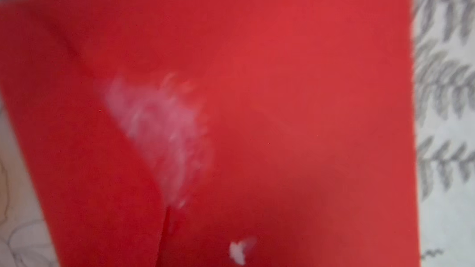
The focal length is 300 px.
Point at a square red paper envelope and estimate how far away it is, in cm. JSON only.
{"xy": [205, 82], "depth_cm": 7.9}
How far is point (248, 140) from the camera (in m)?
0.082
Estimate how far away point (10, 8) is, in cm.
7.5
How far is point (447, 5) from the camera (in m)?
0.075
